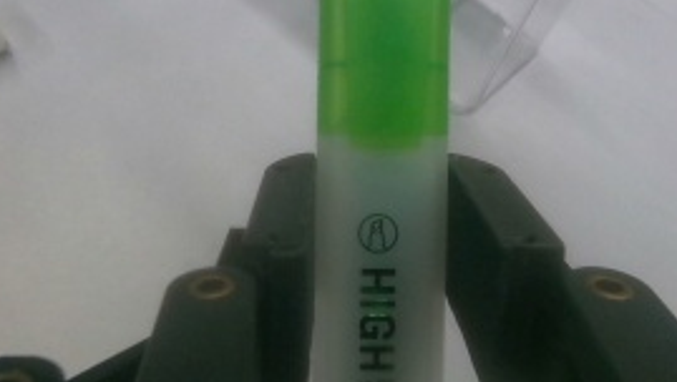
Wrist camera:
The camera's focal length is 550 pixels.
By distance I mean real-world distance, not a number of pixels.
direct distance the spot at pixel (x=268, y=101)–the spot at pixel (x=119, y=23) ... 7 cm.
the spot at pixel (x=222, y=368) z-depth ... 6 cm.
spatial distance the spot at pixel (x=222, y=368) to the spot at pixel (x=446, y=214) ... 4 cm.
the spot at pixel (x=446, y=214) depth (from camera) ... 9 cm.
the spot at pixel (x=502, y=8) to the spot at pixel (x=509, y=282) straight line ... 13 cm.
less depth (the spot at pixel (x=509, y=282) vs the spot at pixel (x=268, y=101)) ... The spot at pixel (x=509, y=282).
camera range to the spot at pixel (x=139, y=199) ... 19 cm.
closer to camera (the spot at pixel (x=119, y=23) vs the spot at pixel (x=502, y=8)) ... The spot at pixel (x=502, y=8).
